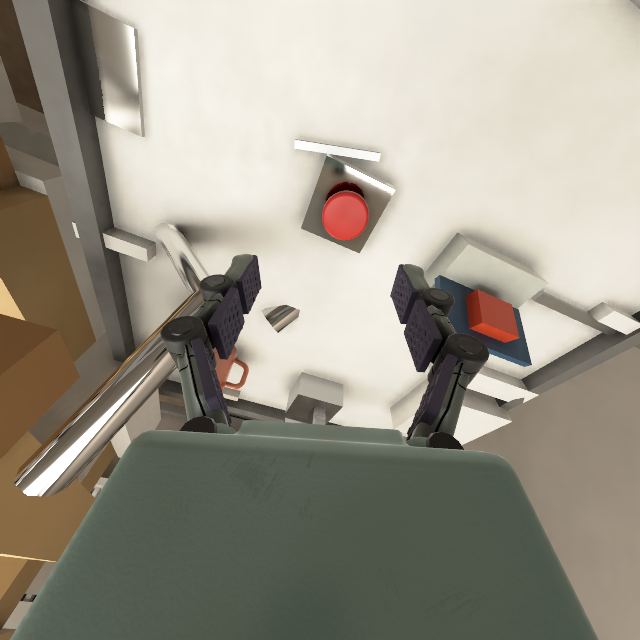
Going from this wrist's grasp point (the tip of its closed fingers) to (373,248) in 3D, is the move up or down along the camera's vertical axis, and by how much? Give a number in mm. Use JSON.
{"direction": "up", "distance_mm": 88}

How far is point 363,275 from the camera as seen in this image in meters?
0.40

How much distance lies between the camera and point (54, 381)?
29.4 centimetres

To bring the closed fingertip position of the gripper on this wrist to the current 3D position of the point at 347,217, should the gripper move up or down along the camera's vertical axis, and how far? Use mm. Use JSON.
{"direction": "up", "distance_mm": 102}

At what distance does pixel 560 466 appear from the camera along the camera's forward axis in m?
0.75

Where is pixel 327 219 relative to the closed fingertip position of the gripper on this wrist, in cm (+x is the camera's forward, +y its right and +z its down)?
(15.4, 0.5, -10.1)

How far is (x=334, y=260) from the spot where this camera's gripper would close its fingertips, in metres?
0.26

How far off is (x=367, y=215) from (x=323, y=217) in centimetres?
5.2

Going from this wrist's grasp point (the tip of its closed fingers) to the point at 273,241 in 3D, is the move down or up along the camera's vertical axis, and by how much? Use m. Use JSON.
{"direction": "up", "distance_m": 0.100}

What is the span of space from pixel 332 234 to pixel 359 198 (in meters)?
0.05

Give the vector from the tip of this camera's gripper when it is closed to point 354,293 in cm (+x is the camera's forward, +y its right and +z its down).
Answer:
(28.4, 5.6, -2.7)

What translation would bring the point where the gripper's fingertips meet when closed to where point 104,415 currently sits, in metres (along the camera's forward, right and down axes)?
(0.054, -0.174, 0.095)

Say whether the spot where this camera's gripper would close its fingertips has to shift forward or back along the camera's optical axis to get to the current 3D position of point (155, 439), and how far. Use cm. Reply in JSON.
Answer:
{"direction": "back", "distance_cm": 9.1}

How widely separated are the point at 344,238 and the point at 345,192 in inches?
2.05

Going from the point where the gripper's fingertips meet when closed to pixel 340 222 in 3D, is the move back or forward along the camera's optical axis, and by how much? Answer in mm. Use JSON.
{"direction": "forward", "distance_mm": 155}

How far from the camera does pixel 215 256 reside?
395mm

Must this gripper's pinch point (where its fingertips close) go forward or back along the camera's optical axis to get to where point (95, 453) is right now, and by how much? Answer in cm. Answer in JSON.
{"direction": "forward", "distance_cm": 6.3}

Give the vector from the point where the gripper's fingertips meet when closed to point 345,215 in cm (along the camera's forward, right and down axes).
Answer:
(14.9, 2.6, -10.4)

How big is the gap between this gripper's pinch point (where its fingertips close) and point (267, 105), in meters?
0.26

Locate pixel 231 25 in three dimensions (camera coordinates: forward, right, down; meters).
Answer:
(0.231, -0.084, -0.279)
